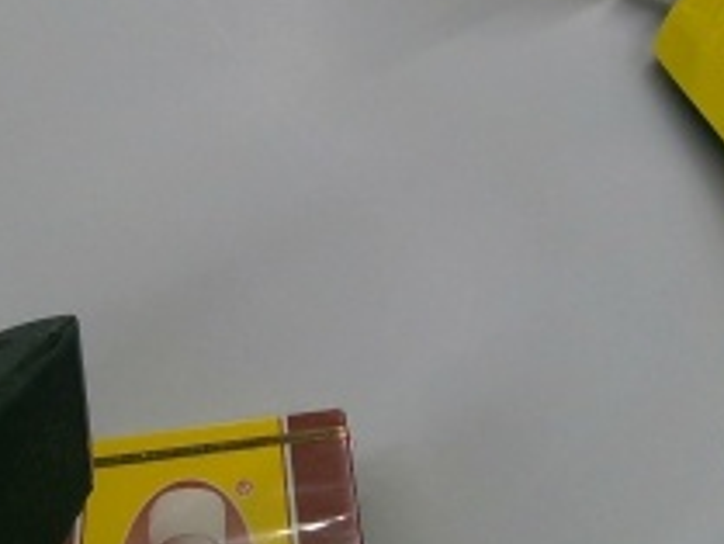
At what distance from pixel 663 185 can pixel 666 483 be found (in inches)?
3.30

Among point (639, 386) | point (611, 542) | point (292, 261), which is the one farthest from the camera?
point (292, 261)

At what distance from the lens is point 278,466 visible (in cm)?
12.8

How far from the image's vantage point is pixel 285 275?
18.3 centimetres

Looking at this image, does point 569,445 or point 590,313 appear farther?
point 590,313

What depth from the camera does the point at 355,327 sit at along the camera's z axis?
17.3cm

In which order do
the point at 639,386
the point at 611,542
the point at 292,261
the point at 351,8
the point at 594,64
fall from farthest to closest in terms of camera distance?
1. the point at 351,8
2. the point at 594,64
3. the point at 292,261
4. the point at 639,386
5. the point at 611,542

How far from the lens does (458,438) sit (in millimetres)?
156

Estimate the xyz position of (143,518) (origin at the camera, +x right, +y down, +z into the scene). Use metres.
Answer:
(-0.037, 0.041, 0.122)

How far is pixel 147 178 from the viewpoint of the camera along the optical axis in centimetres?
20.5

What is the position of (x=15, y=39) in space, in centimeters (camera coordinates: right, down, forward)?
(-11.5, -7.7, 24.6)

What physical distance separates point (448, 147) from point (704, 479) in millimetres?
106

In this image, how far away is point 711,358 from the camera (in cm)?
16.7

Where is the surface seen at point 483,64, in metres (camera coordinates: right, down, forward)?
(0.037, -0.063, 0.233)

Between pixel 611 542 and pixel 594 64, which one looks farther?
pixel 594 64

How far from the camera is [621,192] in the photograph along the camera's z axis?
199mm

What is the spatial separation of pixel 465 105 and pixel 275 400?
0.108m

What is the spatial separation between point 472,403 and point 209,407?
2.24 inches

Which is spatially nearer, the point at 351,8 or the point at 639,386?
the point at 639,386

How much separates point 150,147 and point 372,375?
0.098 metres

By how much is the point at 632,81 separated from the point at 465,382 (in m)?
0.116

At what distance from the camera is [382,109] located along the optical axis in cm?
22.1

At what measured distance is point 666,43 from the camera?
221 millimetres
